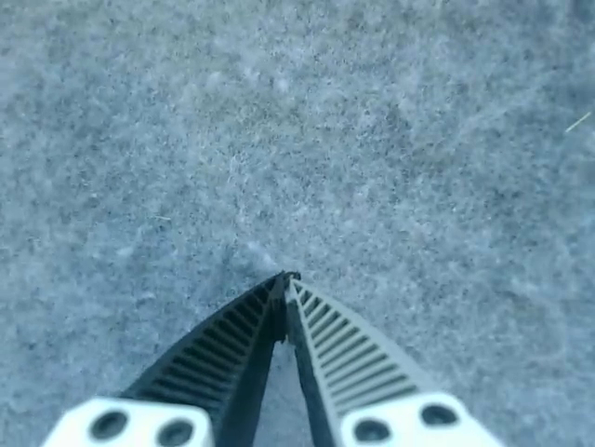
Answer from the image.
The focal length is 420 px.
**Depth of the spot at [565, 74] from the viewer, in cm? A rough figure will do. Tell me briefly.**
Roughly 13cm.

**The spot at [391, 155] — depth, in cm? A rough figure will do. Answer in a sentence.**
The depth is 13cm.

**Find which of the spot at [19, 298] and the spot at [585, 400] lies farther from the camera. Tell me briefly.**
Looks like the spot at [19, 298].

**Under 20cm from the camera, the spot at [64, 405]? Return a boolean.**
True

